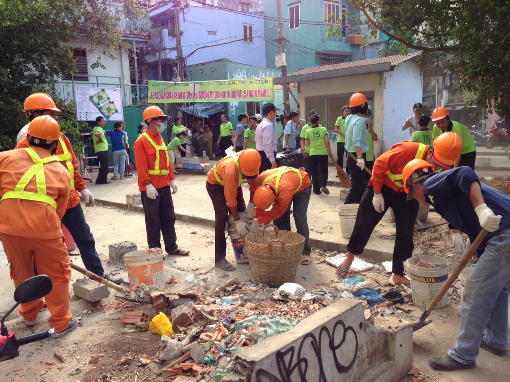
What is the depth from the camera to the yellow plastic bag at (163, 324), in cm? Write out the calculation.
Edges: (154, 316), (173, 335)
Actual span across the line of sight ≈ 23.2 cm
Span in the image = √((173 − 154)² + (335 − 316)²) = 27 px
Focal length ≈ 400 px
Depth = focal length × actual span ÷ span in the image = 400 × 23.2 ÷ 27 = 343.7 cm
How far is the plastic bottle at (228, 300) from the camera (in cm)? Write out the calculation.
Edges: (215, 302), (240, 299)
Actual span across the line of sight ≈ 23.2 cm
Span in the image = √((240 − 215)² + (302 − 299)²) = 25 px
Depth = focal length × actual span ÷ span in the image = 400 × 23.2 ÷ 25 = 371.2 cm
